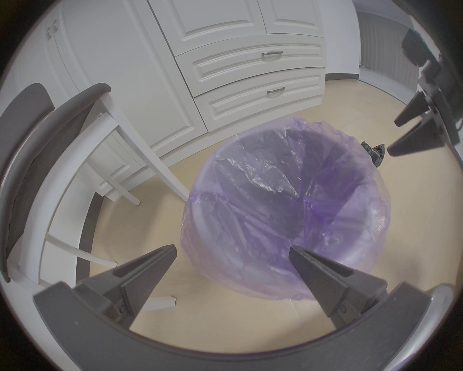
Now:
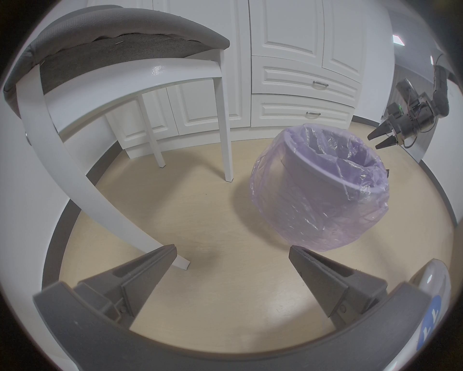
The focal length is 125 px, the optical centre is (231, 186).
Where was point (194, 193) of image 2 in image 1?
[167, 229]
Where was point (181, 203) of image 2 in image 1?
[158, 243]
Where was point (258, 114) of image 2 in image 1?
[210, 116]
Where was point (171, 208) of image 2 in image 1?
[152, 249]
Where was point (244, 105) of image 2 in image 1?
[191, 113]
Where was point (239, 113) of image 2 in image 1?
[189, 124]
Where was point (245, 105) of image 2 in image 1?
[192, 113]
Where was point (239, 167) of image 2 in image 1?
hidden
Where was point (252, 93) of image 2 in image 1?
[194, 96]
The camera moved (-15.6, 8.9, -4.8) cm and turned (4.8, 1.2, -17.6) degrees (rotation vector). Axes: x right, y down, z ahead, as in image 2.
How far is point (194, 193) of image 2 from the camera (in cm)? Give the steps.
In image 1: (167, 229)
Lens distortion: too large to triangulate
Depth ≈ 45.6 cm
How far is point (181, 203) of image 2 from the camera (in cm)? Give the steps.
In image 1: (158, 243)
Lens distortion: too large to triangulate
Depth ≈ 42.6 cm
